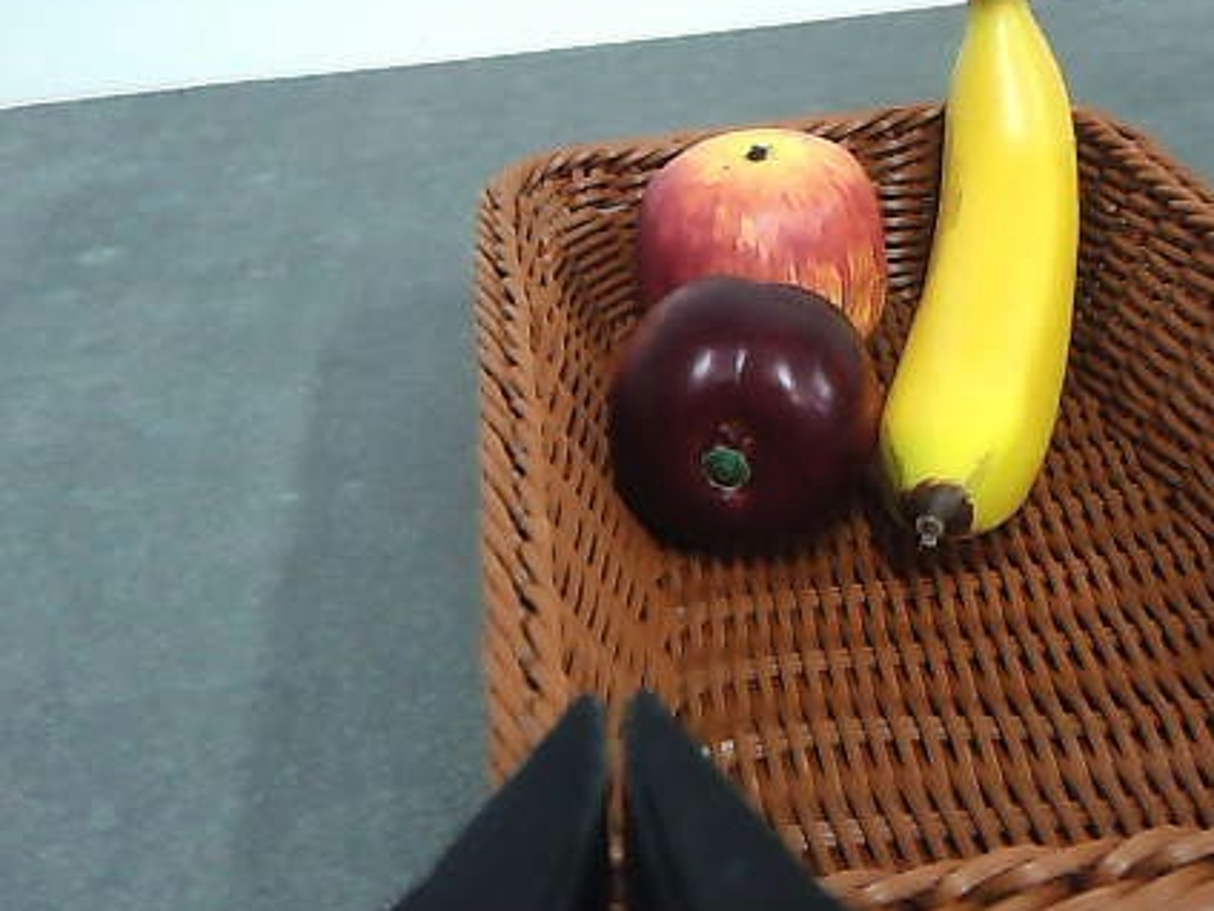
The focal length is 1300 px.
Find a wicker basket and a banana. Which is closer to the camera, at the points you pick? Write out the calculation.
Wicker basket: at (1163, 726), depth ≈ 26.5 cm
Banana: at (974, 396), depth ≈ 29.6 cm
Depths: 26.5 < 29.6
Closer to the camera: wicker basket
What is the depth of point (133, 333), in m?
0.461
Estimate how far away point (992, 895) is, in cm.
18.1
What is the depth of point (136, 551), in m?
0.353
